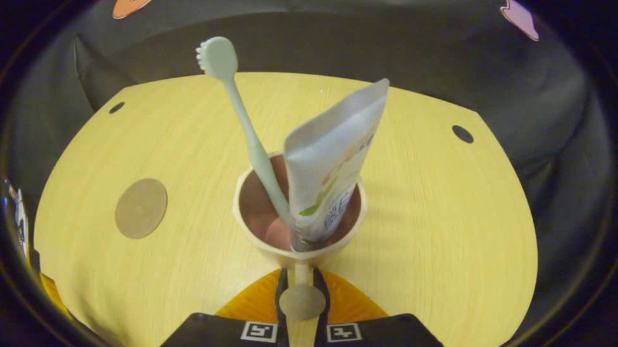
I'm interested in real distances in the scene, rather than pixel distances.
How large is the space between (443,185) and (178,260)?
1.128 ft

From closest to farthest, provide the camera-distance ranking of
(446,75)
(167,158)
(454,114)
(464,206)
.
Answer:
(464,206)
(167,158)
(446,75)
(454,114)

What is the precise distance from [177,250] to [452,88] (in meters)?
0.599

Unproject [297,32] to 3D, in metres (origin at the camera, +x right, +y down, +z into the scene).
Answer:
(-0.021, -0.316, 0.309)

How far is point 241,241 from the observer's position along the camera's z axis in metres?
0.187

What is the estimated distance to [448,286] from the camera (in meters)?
0.153

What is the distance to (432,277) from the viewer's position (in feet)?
0.535

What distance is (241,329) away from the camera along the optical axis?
0.057 m

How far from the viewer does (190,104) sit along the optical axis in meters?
0.336

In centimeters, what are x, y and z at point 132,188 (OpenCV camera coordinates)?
(-25.5, 2.2, 21.3)

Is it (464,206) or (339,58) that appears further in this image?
(339,58)

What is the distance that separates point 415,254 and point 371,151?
16.1cm

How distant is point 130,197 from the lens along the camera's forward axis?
20.4 centimetres

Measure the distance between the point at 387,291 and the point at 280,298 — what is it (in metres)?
0.122

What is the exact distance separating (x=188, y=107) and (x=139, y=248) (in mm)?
298

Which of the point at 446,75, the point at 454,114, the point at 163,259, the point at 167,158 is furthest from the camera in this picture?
the point at 454,114

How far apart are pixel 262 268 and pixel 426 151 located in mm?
285

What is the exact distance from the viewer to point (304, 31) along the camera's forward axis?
12.04 inches

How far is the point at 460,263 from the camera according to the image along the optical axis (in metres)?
0.169

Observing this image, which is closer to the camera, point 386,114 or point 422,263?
point 422,263

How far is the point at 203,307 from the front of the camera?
137mm

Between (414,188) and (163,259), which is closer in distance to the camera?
(163,259)

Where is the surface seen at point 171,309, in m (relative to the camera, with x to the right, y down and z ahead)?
(-0.143, 0.158, 0.126)
